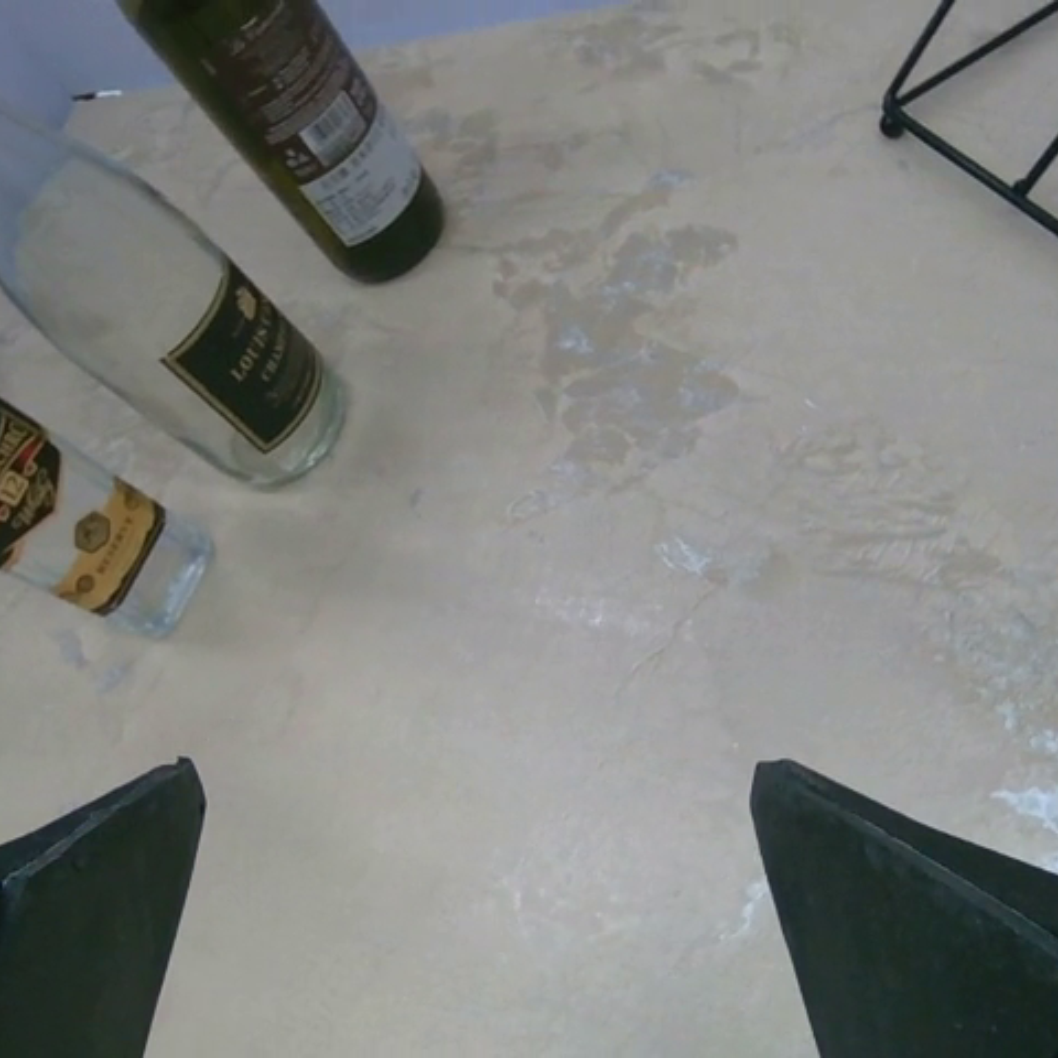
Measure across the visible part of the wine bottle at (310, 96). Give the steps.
Real size ≈ 6.8 cm
Opposite edges: (243, 153), (353, 61)
Apparent size = sqrt((353 - 243)^2 + (153 - 61)^2) = 143 px
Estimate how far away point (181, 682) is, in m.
0.480
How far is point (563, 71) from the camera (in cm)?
55.6
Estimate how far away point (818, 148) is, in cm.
45.3
